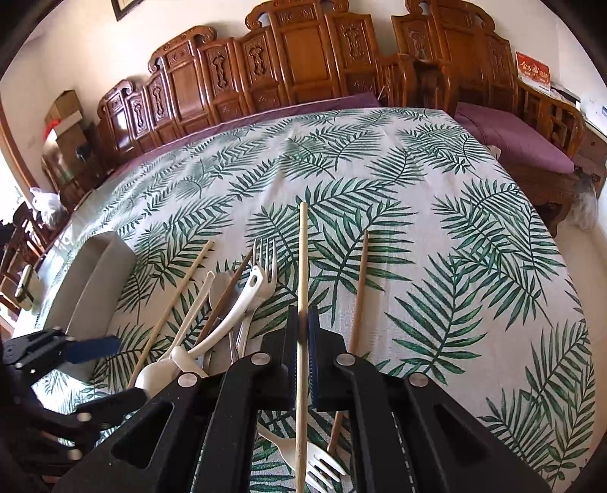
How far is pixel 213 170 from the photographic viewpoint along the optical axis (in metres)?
0.387

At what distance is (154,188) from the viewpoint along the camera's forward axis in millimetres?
427

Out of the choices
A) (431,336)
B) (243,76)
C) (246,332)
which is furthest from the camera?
(243,76)

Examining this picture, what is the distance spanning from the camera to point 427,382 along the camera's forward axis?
0.063 metres

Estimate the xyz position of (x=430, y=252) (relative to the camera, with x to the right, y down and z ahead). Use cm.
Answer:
(11.4, -0.3, 18.6)

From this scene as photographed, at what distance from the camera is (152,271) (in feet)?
0.824

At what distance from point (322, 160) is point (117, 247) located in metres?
0.313

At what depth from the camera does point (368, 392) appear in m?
0.062

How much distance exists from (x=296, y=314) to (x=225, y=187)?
0.283 metres

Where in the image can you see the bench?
[515,132]

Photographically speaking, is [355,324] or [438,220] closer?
[355,324]

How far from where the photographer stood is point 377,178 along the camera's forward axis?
268 mm

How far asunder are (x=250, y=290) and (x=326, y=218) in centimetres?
10.9

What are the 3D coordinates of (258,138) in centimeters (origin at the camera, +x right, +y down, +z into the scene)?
(-9.3, -24.9, 44.5)

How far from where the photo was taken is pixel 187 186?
37.9 centimetres

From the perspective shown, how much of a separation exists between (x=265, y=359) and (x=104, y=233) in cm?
33.8

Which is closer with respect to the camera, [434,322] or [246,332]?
[434,322]

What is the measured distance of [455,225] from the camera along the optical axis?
0.648 ft
